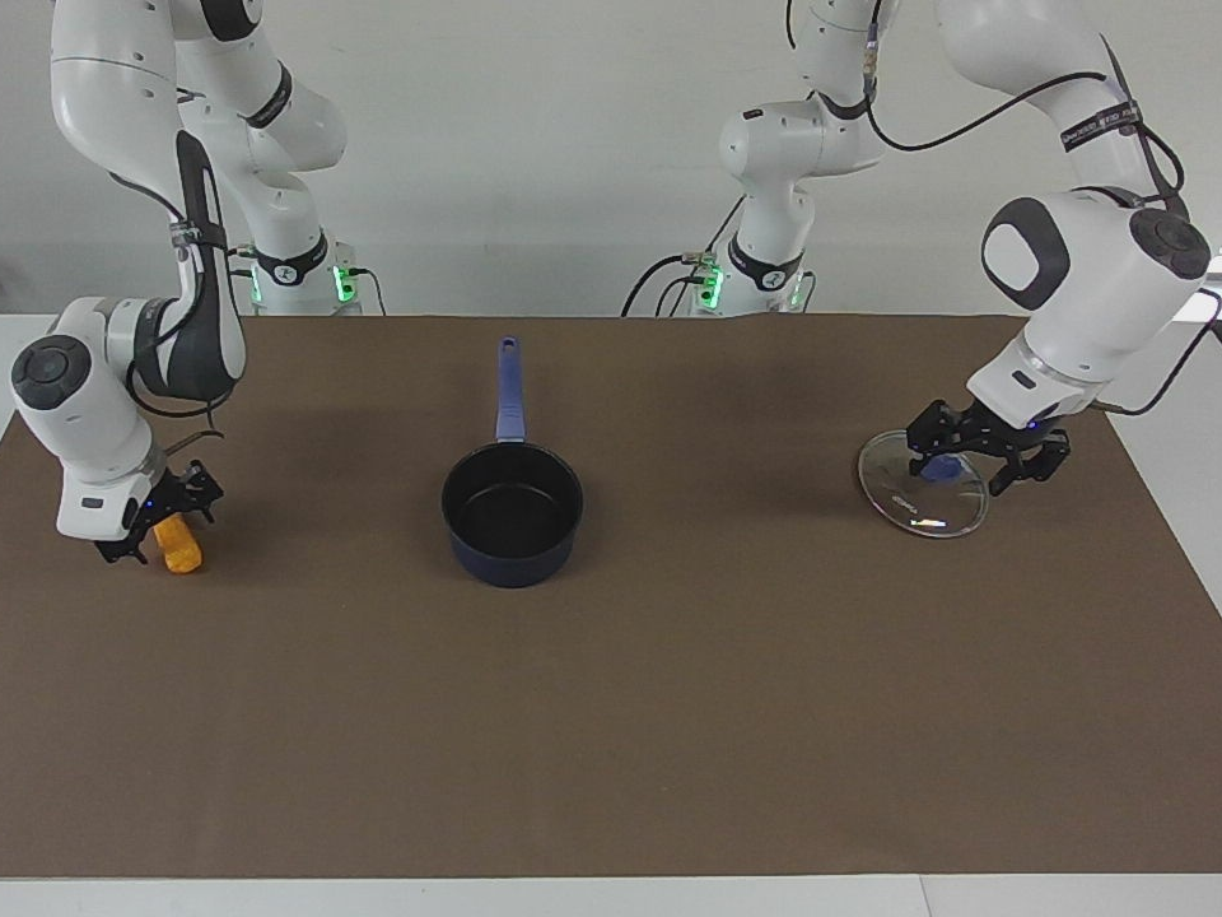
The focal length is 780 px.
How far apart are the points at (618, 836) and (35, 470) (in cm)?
87.6
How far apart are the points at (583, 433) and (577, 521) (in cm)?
15.2
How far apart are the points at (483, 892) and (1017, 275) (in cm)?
77.7
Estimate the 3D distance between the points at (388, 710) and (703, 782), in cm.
34.9
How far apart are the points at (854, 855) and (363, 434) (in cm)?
77.2
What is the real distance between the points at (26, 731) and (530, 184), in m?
1.432
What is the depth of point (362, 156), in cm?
172.3
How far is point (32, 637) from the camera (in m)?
0.917
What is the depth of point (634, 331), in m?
1.233
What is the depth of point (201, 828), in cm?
79.7
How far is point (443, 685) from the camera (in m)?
0.889
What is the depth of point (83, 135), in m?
0.724
